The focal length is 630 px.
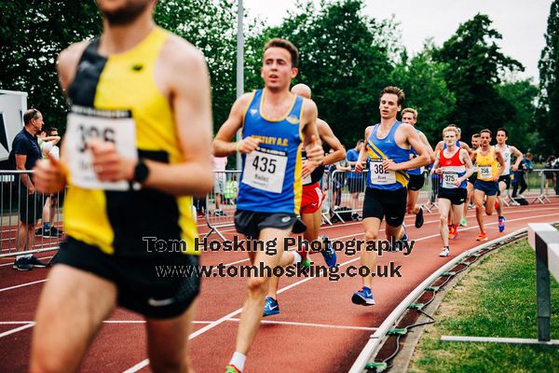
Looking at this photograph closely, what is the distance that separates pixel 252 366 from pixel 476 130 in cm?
5385

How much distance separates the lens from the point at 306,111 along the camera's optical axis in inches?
193

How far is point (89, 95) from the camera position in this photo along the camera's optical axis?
2311 millimetres

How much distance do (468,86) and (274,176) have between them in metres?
55.3

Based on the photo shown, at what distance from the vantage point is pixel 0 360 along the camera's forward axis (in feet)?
15.8

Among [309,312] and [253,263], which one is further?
[309,312]

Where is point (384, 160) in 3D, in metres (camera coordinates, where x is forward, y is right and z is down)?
(6.81, 1.13, -0.28)

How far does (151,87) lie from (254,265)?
249 centimetres

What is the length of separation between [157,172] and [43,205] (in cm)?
800

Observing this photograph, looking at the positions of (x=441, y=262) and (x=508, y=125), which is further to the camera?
(x=508, y=125)

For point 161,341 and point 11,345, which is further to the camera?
point 11,345

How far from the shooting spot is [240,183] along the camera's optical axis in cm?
495

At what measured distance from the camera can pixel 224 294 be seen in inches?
294

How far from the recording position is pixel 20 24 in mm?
19984

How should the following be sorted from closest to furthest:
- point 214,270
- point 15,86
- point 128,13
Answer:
point 128,13, point 214,270, point 15,86

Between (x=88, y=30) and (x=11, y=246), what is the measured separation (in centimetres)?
1460

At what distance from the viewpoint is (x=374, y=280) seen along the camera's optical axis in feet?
27.5

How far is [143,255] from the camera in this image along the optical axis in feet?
7.61

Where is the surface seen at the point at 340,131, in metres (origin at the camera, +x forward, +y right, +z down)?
(42.56, 4.10, -3.72)

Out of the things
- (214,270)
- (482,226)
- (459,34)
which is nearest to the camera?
(214,270)

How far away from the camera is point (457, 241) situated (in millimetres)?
12953

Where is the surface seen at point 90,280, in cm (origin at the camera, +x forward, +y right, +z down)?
(226, -67, 33)

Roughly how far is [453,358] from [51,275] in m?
3.33
